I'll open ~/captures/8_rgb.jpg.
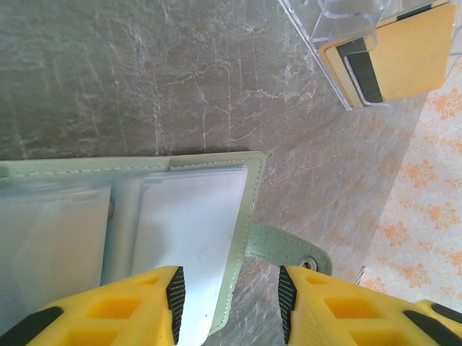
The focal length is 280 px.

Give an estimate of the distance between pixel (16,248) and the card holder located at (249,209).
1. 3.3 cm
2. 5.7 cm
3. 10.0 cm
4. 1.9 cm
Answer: 3
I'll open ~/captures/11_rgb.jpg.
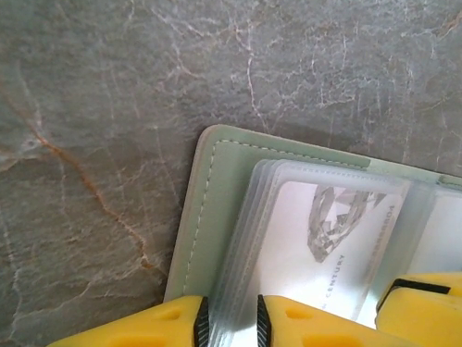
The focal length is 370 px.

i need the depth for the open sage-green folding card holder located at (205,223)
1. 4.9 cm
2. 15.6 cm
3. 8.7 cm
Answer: 3
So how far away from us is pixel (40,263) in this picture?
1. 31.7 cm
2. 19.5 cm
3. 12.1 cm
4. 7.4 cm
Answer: 4
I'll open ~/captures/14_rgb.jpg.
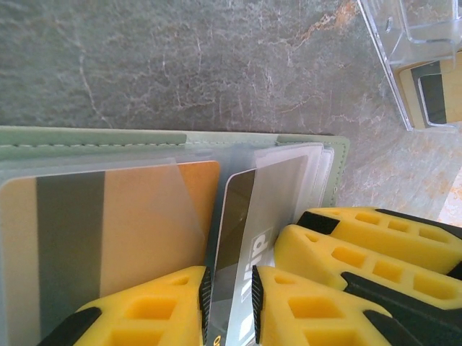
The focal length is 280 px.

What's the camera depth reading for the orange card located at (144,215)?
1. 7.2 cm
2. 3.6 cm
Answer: 1
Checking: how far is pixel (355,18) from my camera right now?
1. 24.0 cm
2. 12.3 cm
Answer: 2
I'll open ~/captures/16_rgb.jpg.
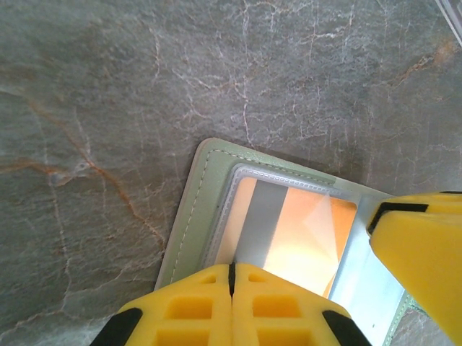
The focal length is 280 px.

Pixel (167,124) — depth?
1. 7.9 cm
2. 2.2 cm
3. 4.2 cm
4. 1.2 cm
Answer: 1
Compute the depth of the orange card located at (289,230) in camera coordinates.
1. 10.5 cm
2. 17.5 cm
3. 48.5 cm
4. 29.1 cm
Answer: 1
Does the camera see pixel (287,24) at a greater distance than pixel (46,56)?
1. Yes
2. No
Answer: 1
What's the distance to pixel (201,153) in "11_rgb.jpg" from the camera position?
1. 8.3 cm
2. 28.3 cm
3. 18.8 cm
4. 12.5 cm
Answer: 1
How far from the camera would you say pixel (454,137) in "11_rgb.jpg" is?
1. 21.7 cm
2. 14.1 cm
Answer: 2
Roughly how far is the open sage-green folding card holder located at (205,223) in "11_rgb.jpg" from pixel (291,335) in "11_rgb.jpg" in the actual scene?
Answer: 3.2 cm
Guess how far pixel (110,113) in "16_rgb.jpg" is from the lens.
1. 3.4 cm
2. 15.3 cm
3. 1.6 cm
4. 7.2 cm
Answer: 4
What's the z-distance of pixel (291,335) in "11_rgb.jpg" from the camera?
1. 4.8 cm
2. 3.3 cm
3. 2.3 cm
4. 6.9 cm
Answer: 4
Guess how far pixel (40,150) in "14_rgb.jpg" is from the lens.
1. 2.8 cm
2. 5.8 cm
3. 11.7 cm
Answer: 2
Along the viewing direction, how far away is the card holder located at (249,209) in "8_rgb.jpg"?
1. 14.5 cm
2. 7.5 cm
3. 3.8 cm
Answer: 1
